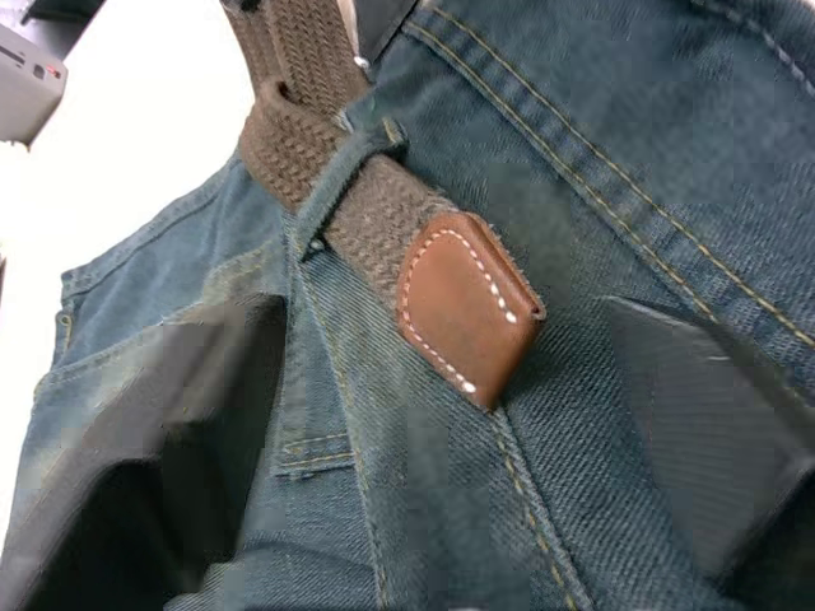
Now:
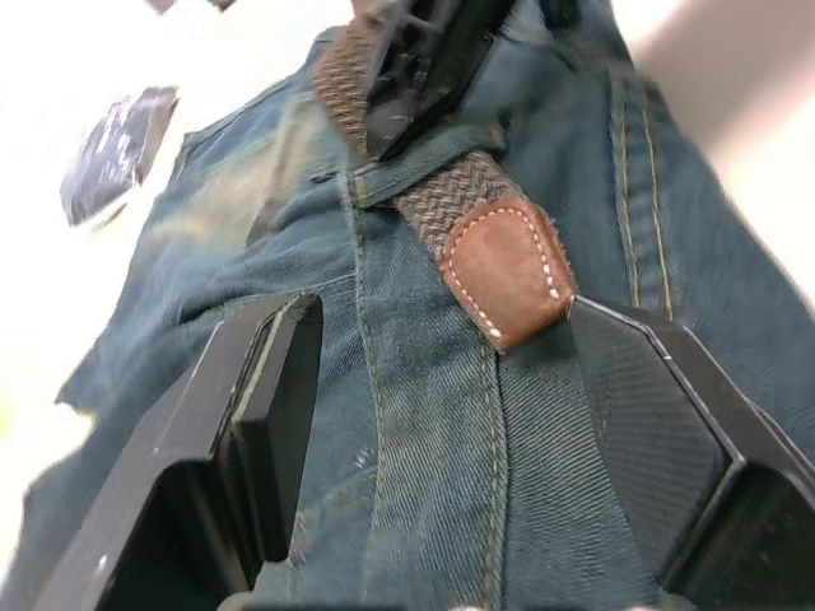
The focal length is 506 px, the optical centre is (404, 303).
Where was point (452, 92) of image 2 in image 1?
moved
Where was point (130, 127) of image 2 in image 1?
out of view
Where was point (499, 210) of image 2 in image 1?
moved
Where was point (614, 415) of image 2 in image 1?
on the gripper
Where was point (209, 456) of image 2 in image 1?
on the gripper
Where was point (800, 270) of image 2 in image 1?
out of view
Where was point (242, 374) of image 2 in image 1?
on the gripper
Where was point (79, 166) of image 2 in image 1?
out of view
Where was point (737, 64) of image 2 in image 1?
out of view
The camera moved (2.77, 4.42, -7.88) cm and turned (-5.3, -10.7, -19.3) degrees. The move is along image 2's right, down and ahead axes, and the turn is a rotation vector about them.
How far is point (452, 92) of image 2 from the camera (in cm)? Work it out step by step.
Match in image 1: it moved, so can't triangulate
Estimated depth ≈ 14.9 cm
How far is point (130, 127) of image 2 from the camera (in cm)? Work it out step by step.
Match in image 1: out of view, so can't triangulate
Estimated depth ≈ 58.5 cm
